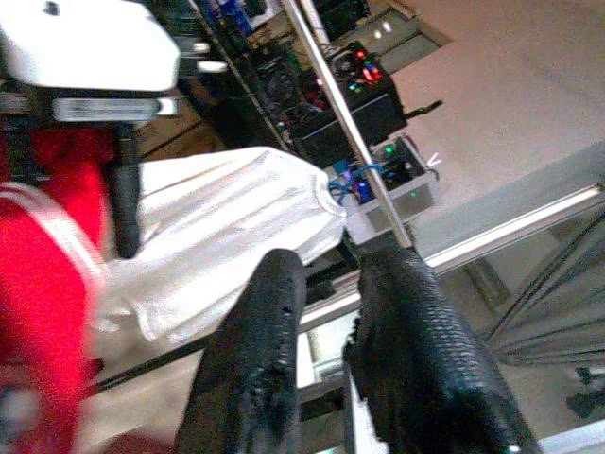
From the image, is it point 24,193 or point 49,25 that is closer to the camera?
point 49,25

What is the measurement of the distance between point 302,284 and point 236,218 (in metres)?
0.571

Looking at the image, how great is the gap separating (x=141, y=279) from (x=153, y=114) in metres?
0.579

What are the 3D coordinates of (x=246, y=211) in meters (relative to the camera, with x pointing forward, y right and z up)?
(0.646, -0.094, 0.020)

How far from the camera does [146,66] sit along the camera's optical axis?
0.133 meters

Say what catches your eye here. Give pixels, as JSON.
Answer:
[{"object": "silver rail", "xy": [351, 123]}]

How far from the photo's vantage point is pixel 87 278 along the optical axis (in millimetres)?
180

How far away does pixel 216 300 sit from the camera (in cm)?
74.2

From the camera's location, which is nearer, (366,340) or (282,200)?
(366,340)

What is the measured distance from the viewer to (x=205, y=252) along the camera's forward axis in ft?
2.234

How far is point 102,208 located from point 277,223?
1.662 feet

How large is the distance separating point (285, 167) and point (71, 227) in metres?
0.454

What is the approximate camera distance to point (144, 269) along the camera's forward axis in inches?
25.27

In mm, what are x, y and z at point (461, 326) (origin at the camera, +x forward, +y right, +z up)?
(62, 26, -17)

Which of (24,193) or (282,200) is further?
(282,200)

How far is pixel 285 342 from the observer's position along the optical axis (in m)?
0.064

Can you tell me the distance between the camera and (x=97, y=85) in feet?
0.417

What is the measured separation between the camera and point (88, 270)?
0.180m
